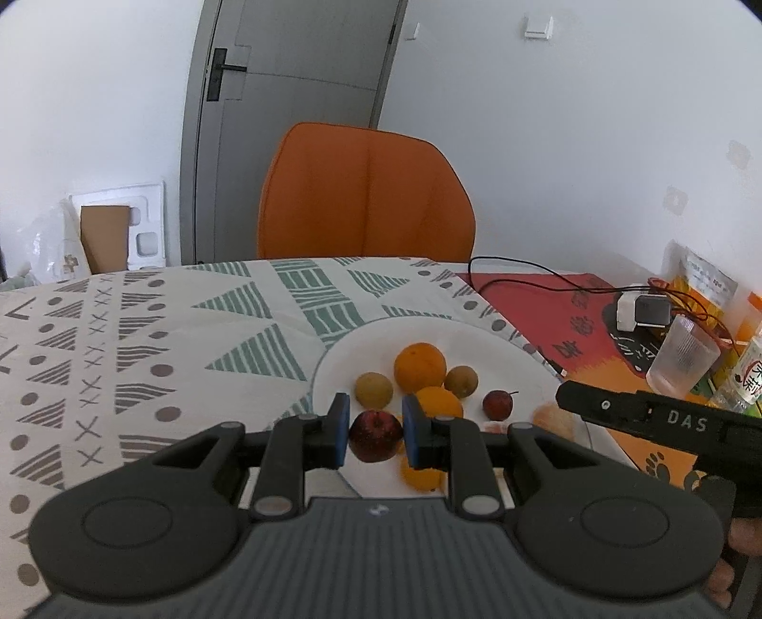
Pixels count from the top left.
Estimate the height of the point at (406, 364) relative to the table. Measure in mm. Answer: 30
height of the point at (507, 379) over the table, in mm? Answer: 21
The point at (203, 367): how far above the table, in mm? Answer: 0
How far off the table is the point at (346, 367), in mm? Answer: 28
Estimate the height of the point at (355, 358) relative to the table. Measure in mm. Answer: 28
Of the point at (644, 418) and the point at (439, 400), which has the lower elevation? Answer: point at (439, 400)
